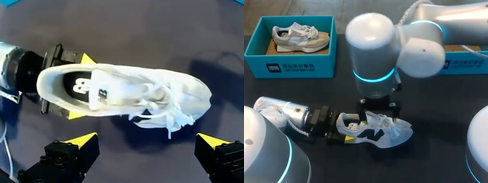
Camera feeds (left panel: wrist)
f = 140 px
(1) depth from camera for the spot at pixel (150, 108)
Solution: I'd say 17.7 cm.
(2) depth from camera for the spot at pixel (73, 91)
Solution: I'd say 23.8 cm.
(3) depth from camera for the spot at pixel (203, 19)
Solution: I'd say 25.2 cm.
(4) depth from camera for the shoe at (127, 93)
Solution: I'd say 17.5 cm.
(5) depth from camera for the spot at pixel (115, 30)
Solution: I'd say 27.1 cm.
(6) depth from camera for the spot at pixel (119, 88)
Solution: I'd say 17.3 cm.
